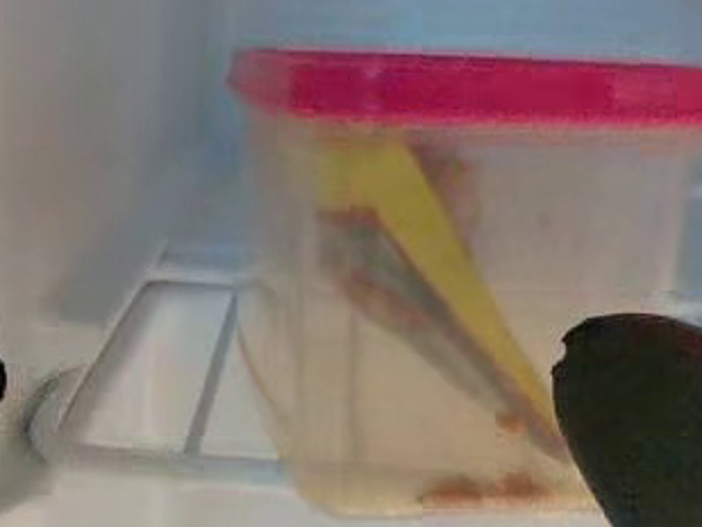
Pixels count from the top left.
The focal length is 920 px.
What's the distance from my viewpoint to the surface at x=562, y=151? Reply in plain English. Close to 5.2 inches.
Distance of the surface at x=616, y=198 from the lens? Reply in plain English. About 5.4 inches.
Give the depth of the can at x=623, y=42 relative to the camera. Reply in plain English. There isn't a can in this view.
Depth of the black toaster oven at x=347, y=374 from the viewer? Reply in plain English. There isn't a black toaster oven in this view.
